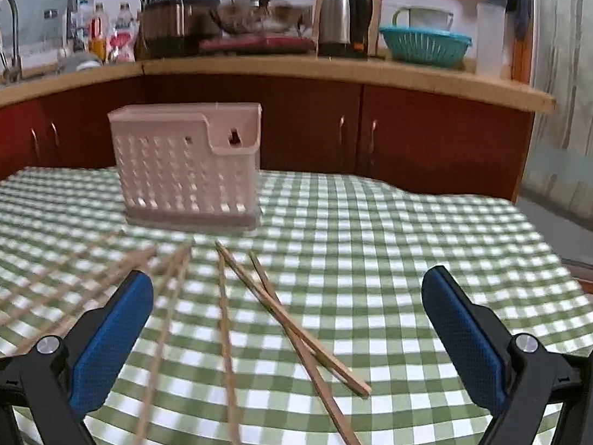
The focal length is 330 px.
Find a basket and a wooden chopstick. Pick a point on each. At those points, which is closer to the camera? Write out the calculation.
Basket: pixel (189, 161), depth: about 37.6 cm
Wooden chopstick: pixel (339, 421), depth: about 17.6 cm
Compare the depths: 17.6 < 37.6
Closer: wooden chopstick
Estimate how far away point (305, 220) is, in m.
0.440
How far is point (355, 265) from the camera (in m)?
0.348
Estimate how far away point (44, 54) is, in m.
1.092
